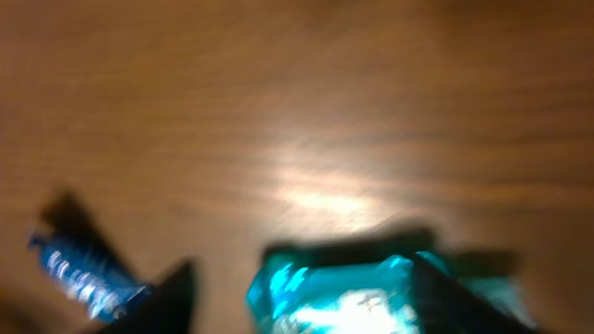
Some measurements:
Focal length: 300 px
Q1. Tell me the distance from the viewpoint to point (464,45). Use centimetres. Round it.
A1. 15 cm

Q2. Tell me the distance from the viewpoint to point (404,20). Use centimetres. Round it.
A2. 15 cm

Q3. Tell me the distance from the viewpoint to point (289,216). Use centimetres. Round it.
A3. 22 cm

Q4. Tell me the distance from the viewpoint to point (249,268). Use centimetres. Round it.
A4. 24 cm

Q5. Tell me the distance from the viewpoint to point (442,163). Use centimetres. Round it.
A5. 18 cm

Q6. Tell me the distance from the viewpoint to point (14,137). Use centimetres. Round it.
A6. 23 cm

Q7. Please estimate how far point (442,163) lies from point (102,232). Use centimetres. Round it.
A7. 27 cm

